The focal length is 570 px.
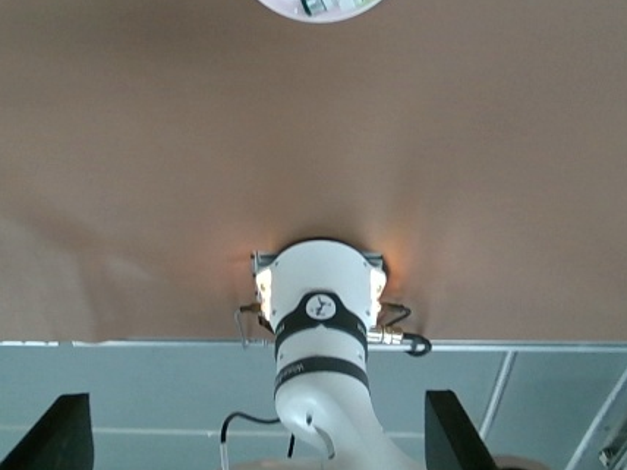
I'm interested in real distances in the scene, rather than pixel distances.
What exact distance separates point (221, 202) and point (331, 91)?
218 mm

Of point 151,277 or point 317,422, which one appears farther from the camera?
point 151,277

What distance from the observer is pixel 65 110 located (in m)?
0.655

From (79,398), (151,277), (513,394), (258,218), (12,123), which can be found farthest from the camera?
(513,394)

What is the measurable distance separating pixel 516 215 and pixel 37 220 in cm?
65.4

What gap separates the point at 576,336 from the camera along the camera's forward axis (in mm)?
940

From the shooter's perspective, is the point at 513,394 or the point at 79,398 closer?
the point at 79,398

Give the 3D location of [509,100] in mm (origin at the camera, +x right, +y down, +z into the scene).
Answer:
(225, -155, 648)

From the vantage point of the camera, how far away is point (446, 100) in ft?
2.124

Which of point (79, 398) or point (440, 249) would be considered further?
point (440, 249)

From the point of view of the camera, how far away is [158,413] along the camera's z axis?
252.0 cm

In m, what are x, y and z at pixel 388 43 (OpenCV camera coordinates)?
(0.081, -0.207, 0.601)

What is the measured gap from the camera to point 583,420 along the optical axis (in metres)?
2.522

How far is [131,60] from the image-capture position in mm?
613

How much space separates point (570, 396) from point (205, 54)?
2.304m

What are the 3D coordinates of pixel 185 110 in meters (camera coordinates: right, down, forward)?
(-0.151, -0.147, 0.657)

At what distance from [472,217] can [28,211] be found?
60.3 centimetres

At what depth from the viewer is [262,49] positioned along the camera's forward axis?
60.4 cm

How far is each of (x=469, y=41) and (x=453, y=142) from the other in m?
0.129

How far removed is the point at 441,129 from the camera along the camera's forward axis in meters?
0.675

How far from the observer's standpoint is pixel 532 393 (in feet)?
7.826

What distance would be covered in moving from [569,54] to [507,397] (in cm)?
206.6

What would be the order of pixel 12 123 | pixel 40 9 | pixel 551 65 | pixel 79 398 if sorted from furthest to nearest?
pixel 12 123 > pixel 551 65 > pixel 40 9 > pixel 79 398
